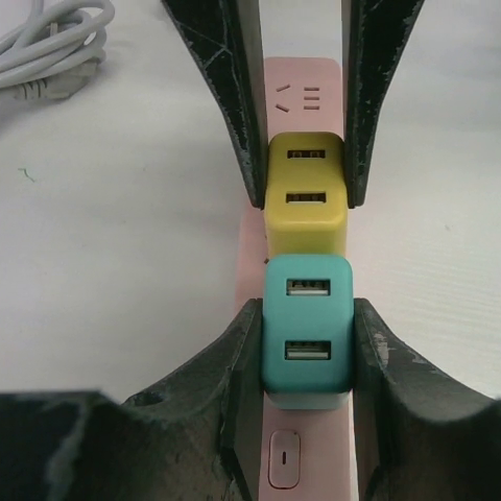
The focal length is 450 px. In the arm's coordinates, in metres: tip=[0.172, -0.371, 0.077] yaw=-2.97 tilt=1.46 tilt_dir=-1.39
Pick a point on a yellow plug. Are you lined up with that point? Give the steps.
Yellow plug: at (305, 206)
Going straight down, the gripper lands at: (311, 308)
Error right in the image ≈ 0.000 m
Error up in the image ≈ 0.022 m
Image right, in the arm's axes = (cos(yaw), sin(yaw)) = (cos(-2.97), sin(-2.97)) = (-0.985, -0.171)
Image up, in the arm's axes = (-sin(yaw), cos(yaw)) = (0.171, -0.985)
Move = error right × image right + error up × image up = 0.000 × (-0.985, -0.171) + 0.022 × (0.171, -0.985) = (0.004, -0.022) m
Target = tip + move = (0.172, -0.371) + (0.004, -0.022) = (0.176, -0.393) m
Distance to move = √(0.004² + (-0.022)²) = 0.022 m
Lined up (within 0.02 m)? 0.022 ≥ 0.02, so no
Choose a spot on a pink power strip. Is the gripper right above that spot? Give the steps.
Pink power strip: at (308, 467)
Going straight down, the gripper lands at: (311, 308)
Error right in the image ≈ -0.003 m
Error up in the image ≈ -0.044 m
Image right, in the arm's axes = (cos(yaw), sin(yaw)) = (cos(-2.97), sin(-2.97)) = (-0.985, -0.171)
Image up, in the arm's axes = (-sin(yaw), cos(yaw)) = (0.171, -0.985)
Move = error right × image right + error up × image up = -0.003 × (-0.985, -0.171) + (-0.044) × (0.171, -0.985) = (-0.005, 0.044) m
Target = tip + move = (0.172, -0.371) + (-0.005, 0.044) = (0.167, -0.327) m
Distance to move = √((-0.005)² + 0.044²) = 0.044 m
Lined up (within 0.02 m)? 0.044 ≥ 0.02, so no
